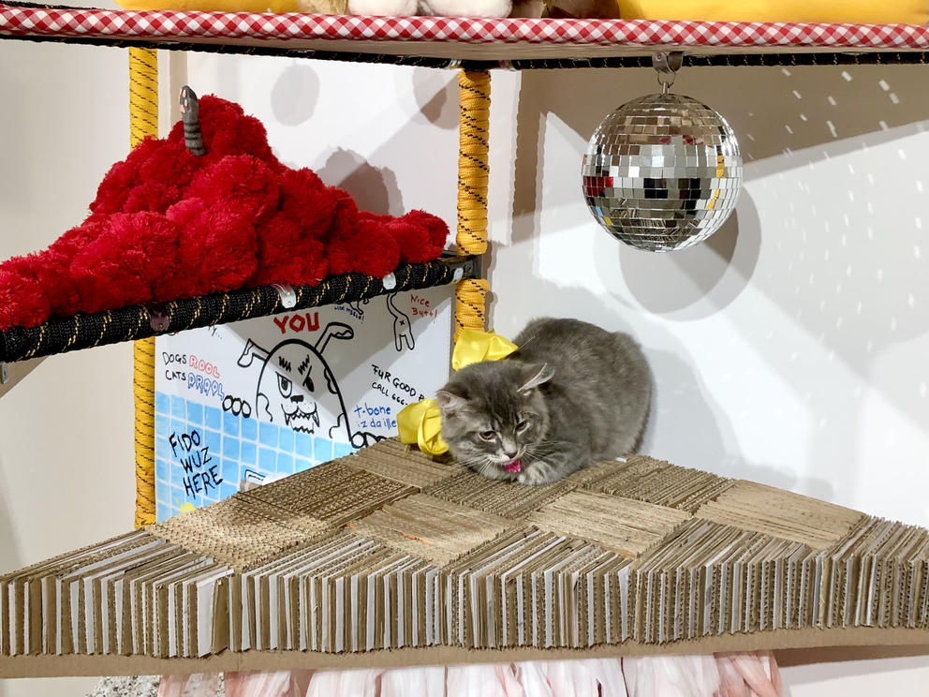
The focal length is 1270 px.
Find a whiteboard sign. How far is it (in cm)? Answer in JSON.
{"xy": [289, 391], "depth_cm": 219.3}
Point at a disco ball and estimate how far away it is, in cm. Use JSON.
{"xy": [662, 172], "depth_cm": 144.1}
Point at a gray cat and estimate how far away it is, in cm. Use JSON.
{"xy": [548, 404], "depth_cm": 170.9}
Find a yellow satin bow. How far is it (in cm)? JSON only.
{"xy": [427, 409], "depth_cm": 173.8}
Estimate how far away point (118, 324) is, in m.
1.451
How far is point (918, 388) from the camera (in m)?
1.606
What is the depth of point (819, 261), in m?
1.657
